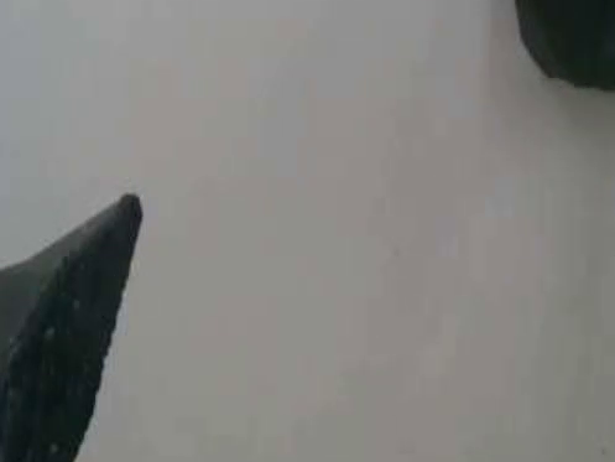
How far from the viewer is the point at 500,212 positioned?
0.555 m

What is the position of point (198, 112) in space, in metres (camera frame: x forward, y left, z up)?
(0.572, 0.103, 0.086)

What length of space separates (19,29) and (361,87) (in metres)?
0.334

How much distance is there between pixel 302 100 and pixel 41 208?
0.287m

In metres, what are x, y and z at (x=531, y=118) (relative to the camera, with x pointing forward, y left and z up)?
(0.527, -0.202, 0.076)

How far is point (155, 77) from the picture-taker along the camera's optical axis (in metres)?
0.570

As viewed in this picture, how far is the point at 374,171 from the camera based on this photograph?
0.563 metres

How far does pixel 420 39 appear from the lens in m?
0.521

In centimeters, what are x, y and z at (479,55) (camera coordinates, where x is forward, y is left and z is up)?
(51.8, -15.3, 11.7)

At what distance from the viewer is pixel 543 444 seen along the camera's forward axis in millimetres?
607

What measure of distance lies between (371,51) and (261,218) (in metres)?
0.163

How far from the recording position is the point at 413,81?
0.533 meters

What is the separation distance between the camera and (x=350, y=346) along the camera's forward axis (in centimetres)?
61.5

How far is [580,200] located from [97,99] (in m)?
0.464

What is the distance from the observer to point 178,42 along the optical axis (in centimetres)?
55.8

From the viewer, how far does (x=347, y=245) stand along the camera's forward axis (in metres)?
0.587

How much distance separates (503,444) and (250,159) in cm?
33.2

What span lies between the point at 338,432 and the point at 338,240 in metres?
0.160
